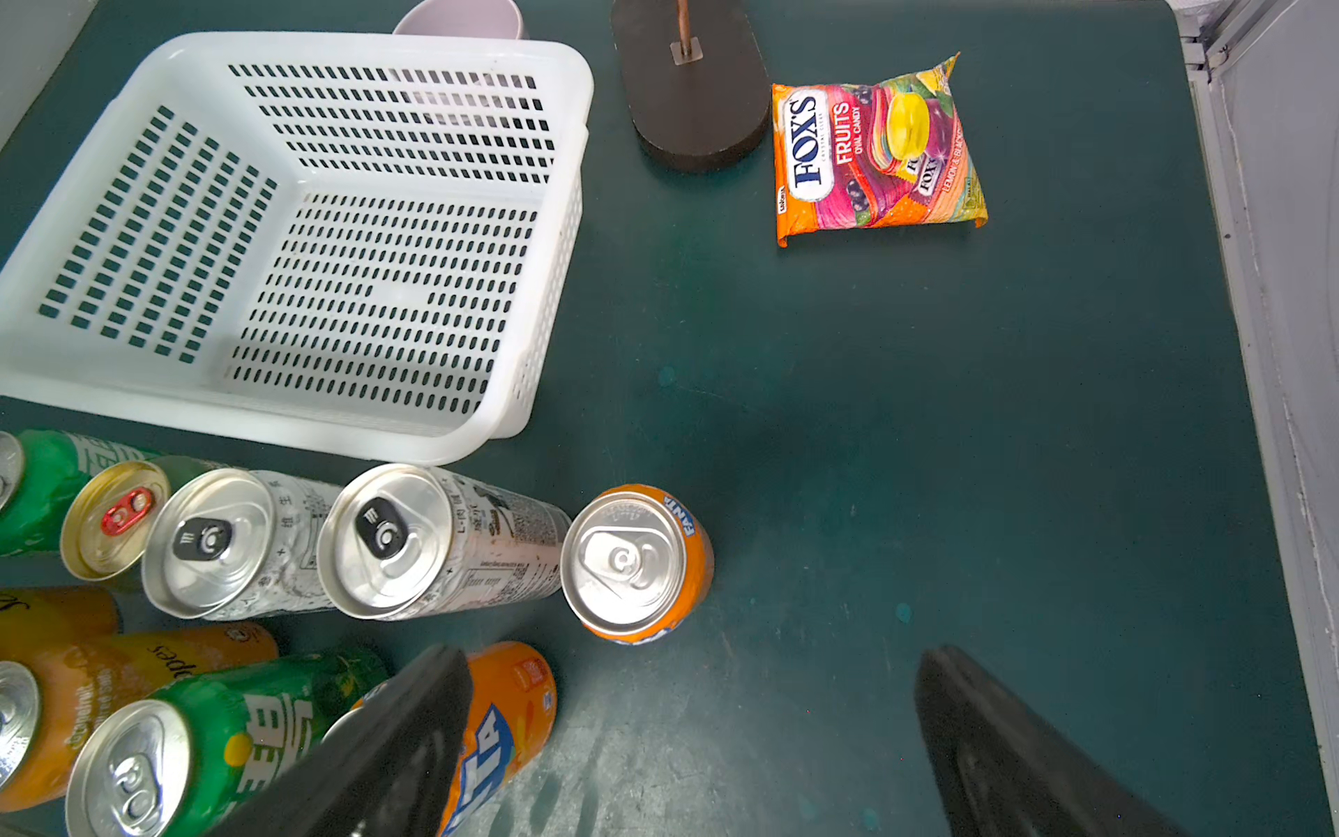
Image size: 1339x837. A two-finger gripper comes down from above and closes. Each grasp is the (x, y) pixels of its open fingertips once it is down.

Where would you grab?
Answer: [[624, 662], [663, 472]]

